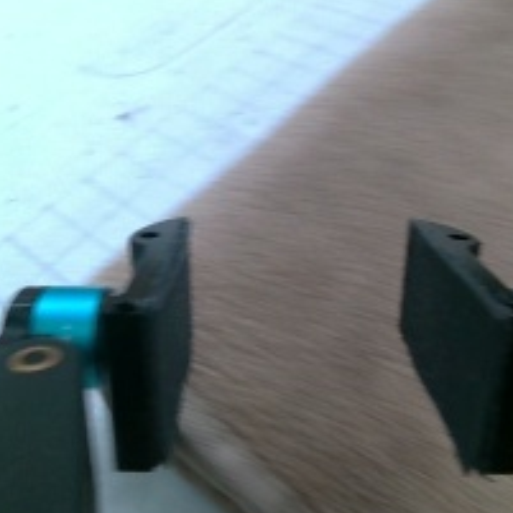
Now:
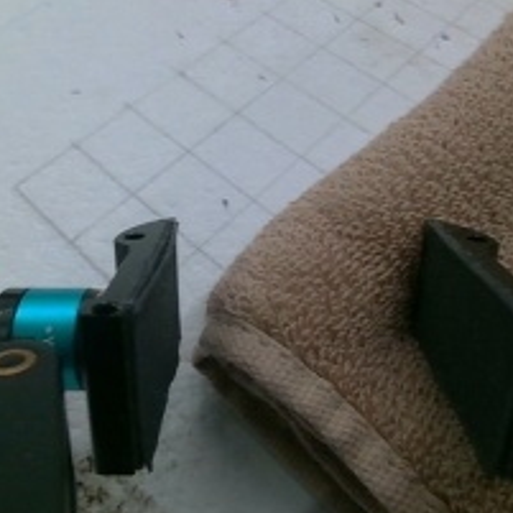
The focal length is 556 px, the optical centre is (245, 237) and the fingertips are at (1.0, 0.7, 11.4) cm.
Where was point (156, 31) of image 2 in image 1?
[71, 151]
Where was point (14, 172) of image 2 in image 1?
out of view
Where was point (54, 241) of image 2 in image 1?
out of view
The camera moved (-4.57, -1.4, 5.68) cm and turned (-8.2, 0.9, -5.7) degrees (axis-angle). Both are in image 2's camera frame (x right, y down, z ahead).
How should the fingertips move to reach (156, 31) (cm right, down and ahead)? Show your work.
Same point in image 1: (71, 151)
Lens distortion: small
Without the rotation = (71, 151) rotated by (8.2, -0.9, 5.7) degrees = (69, 48)
Disparity in x = 69 − 156 = -87 px
Pixels from centre = 69 − 245 = -176 px
Depth = (focal length × move right − pixels from centre × move ahead) / disparity = (556 × (-4.57) − (-176) × 5.68) / (-87) = (-2540.92 − (-999.68)) / (-87) = -1541.24 / (-87) = 17.7 cm
Right of the camera = (x − centre x) × depth / focal length = (156 − 245) × 17.7 / 556 = -2.8 cm
Down from the camera = (y − centre y) × depth / focal length = (31 − 237) × 17.7 / 556 = -6.6 cm
Offset = (right, down, depth) − fingertips = (-2.8, -6.6, 17.7) − (1.0, 0.7, 11.4) = (-3.8, -7.3, 6.3) cm
Would the fingertips close on that exact spot? no
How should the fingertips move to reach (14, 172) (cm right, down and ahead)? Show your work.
Same point in image 1: out of view, so can't triangulate
Estimated depth ≈ 14.4 cm
Right of the camera = (x − centre x) × depth / focal length = (14 − 245) × 14.4 / 556 = -6.0 cm
Down from the camera = (y − centre y) × depth / focal length = (172 − 237) × 14.4 / 556 = -1.7 cm
Offset = (right, down, depth) − fingertips = (-6.0, -1.7, 14.4) − (1.0, 0.7, 11.4) = (-7.0, -2.4, 3.0) cm
Would the fingertips close on that exact spot? no
